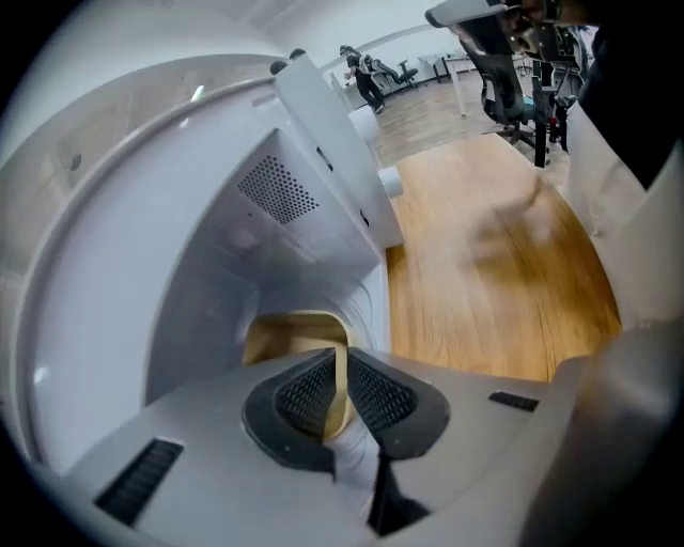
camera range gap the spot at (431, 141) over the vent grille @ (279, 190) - 1265 mm
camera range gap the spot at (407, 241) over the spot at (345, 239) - 75 mm
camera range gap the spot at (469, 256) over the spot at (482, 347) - 48 mm
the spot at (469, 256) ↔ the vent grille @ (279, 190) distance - 238 mm
